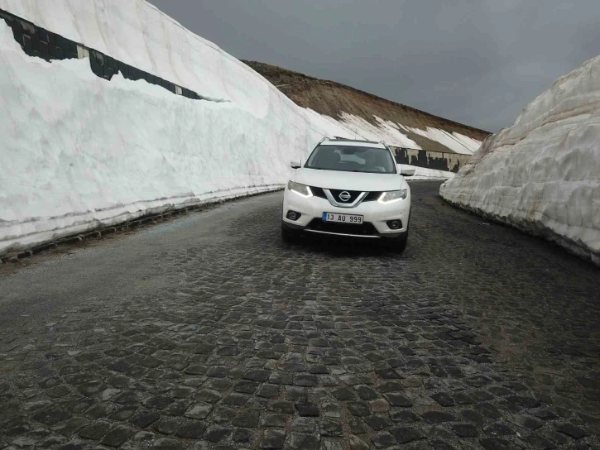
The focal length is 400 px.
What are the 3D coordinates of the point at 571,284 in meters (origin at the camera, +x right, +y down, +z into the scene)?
(3.26, 0.71, 4.79)

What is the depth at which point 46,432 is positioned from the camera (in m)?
2.01

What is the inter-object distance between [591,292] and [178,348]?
4.46 meters

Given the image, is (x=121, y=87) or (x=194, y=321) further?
(x=121, y=87)

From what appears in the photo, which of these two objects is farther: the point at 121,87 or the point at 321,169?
the point at 121,87

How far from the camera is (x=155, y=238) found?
6886 mm

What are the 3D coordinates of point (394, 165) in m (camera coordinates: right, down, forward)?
(1.65, -1.03, 6.96)

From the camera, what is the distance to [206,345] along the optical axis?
2960 millimetres

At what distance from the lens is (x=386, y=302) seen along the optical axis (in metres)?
4.00

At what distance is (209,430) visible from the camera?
6.72 feet

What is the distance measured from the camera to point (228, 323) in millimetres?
3356

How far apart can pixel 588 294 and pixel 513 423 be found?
9.96ft

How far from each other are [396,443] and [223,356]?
130cm

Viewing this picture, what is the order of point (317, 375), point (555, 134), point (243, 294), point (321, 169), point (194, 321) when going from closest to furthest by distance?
point (317, 375) → point (194, 321) → point (243, 294) → point (321, 169) → point (555, 134)

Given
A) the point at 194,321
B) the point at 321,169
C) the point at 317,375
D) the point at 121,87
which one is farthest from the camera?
the point at 121,87

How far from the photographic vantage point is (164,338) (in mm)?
3070

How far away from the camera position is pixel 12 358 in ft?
9.02

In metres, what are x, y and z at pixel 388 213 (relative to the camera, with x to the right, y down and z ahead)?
(1.27, -0.17, 5.73)

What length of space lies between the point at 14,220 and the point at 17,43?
3980 mm

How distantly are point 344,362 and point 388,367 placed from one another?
298mm

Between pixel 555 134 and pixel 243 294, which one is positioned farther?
pixel 555 134

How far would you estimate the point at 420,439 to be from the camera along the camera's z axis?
79.8 inches

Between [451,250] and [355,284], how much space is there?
2.67 meters
